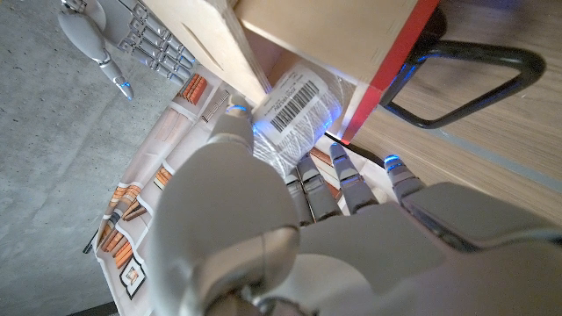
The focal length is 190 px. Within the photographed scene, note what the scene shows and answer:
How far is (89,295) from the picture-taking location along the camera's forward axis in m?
1.160

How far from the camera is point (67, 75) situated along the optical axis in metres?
0.661

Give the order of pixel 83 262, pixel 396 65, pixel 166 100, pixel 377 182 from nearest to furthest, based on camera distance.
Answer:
pixel 396 65
pixel 377 182
pixel 166 100
pixel 83 262

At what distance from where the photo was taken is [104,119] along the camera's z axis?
79.4 centimetres

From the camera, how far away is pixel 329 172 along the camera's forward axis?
1.642 feet

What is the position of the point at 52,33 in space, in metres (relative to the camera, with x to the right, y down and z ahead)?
(-0.702, -0.376, 0.596)

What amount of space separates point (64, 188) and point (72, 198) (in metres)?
0.063

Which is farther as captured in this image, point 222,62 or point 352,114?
point 222,62

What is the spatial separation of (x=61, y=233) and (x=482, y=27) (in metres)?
1.411

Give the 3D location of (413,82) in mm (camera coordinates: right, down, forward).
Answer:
(140, -84, 208)

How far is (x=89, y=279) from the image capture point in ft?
3.640

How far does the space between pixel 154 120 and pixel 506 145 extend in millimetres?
1129

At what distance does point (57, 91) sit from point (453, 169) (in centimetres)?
111.3

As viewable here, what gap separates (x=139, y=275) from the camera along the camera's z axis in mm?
685

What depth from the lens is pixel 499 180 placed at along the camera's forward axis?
246 millimetres

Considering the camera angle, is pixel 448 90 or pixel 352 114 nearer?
pixel 352 114

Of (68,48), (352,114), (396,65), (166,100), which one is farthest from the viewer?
(166,100)

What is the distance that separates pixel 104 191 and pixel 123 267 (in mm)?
408

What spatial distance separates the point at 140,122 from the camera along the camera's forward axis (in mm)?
890

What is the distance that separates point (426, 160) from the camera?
1.064ft

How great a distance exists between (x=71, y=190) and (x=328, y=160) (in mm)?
1077

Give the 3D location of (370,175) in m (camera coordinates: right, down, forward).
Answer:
(0.203, 0.016, 0.449)

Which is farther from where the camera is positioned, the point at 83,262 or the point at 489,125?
the point at 83,262
